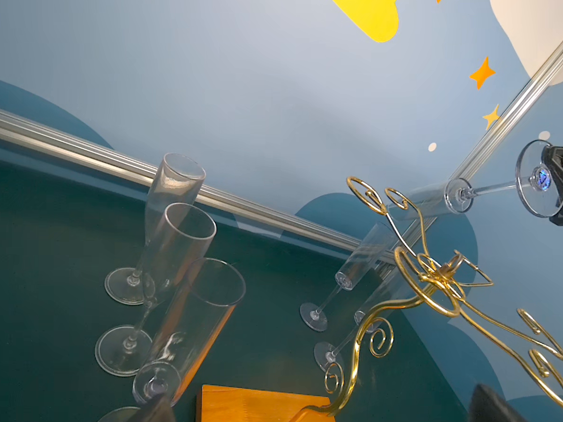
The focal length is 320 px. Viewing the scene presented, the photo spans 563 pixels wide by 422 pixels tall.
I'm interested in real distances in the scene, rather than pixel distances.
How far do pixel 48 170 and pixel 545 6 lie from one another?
1.058m

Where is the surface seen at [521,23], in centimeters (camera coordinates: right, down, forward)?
(55.3, -40.1, 67.9)

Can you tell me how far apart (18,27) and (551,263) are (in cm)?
106.4

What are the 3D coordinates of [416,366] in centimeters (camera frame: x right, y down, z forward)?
(33.3, 35.5, 73.0)

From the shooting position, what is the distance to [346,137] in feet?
2.398

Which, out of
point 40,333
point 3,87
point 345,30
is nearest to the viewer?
point 40,333

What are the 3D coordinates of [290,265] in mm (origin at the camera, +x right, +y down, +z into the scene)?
(27, 126, 764)

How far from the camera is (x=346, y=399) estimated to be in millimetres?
332

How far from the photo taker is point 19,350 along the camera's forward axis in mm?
373

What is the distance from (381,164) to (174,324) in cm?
67.6

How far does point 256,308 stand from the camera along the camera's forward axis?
59.9 centimetres

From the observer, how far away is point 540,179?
0.840 ft

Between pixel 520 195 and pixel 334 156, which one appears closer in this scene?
pixel 520 195

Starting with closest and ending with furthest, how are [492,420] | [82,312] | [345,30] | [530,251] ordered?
[492,420] < [82,312] < [345,30] < [530,251]

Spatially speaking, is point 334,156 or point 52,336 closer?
point 52,336

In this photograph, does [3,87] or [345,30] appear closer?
[3,87]

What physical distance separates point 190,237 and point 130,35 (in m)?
0.363

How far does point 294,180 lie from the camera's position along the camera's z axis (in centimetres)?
76.0

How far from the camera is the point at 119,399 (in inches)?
15.03

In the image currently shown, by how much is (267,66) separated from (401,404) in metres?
0.663

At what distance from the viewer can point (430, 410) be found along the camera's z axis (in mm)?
635

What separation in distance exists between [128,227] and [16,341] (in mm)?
237

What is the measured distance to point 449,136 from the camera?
818mm
